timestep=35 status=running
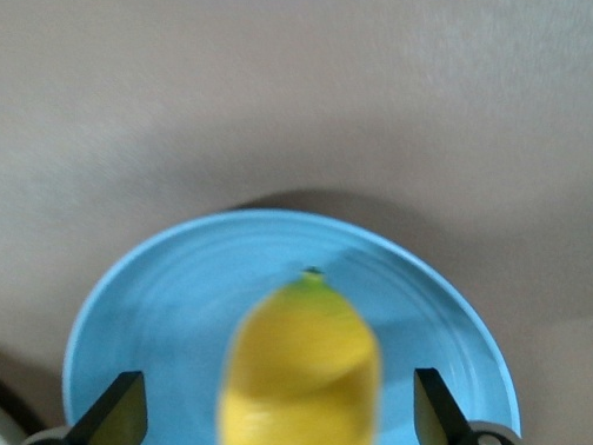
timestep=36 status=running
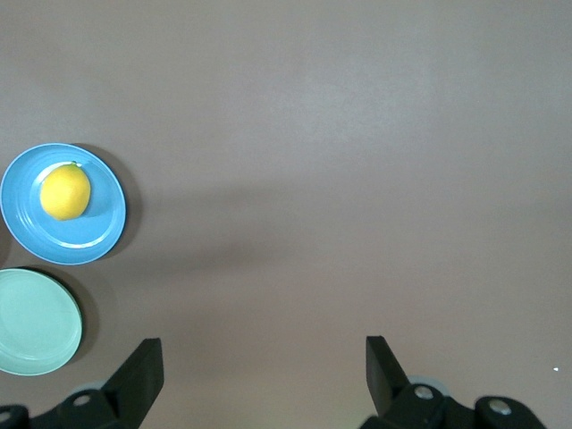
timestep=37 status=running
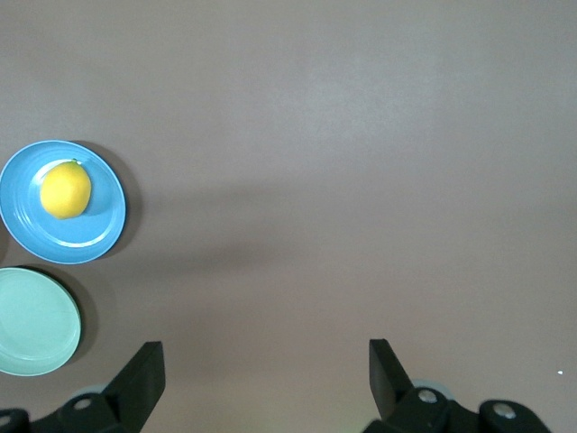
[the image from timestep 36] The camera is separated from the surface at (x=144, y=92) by 54.1 cm.
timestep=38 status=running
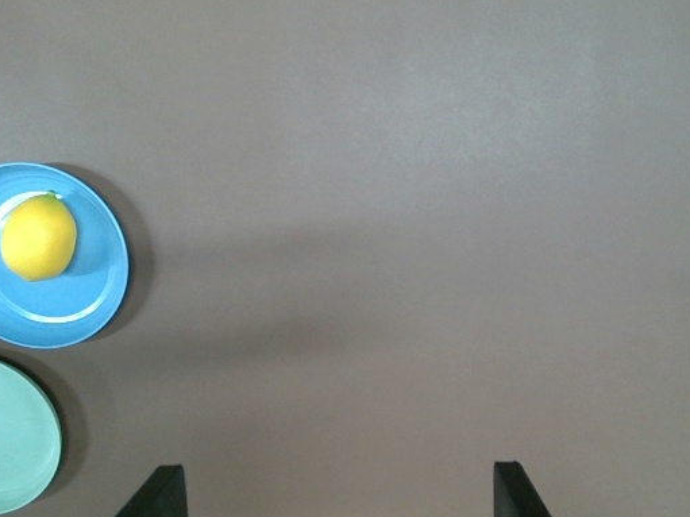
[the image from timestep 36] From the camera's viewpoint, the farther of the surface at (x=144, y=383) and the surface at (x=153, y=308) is the surface at (x=153, y=308).
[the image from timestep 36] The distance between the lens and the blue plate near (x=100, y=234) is 57.5 cm.
